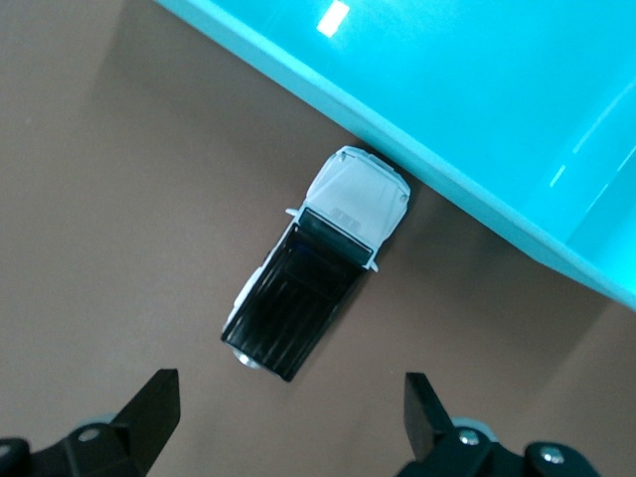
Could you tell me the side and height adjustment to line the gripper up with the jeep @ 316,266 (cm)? Right: 1 cm, then up: 4 cm.
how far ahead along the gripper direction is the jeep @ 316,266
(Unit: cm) About 3 cm.
